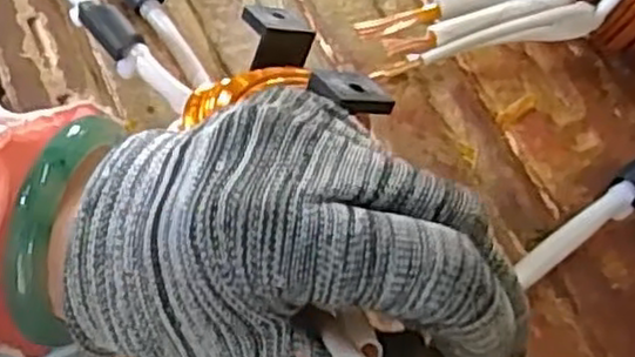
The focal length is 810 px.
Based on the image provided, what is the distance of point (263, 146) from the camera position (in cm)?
17.6

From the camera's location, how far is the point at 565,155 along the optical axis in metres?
0.341

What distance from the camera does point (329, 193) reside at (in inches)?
6.82

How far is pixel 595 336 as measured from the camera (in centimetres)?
31.1

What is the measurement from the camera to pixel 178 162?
7.43 inches

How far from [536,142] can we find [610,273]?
58 millimetres

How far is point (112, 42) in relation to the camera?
0.996ft

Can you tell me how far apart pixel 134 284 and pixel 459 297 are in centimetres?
7.3

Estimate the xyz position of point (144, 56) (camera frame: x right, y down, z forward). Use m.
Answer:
(-0.065, -0.046, 0.303)

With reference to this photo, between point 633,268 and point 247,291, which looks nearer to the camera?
point 247,291

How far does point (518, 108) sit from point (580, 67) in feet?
0.119

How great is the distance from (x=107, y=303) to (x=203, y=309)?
0.031 meters

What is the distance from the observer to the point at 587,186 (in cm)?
33.6

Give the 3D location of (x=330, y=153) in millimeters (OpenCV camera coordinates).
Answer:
(2, -6, 182)

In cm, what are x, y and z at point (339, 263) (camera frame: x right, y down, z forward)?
(0.4, 1.7, 16.6)

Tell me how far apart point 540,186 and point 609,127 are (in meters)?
0.040

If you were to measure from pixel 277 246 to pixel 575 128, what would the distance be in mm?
217

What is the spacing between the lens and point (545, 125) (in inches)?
13.67

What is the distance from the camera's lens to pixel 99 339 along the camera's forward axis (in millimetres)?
203
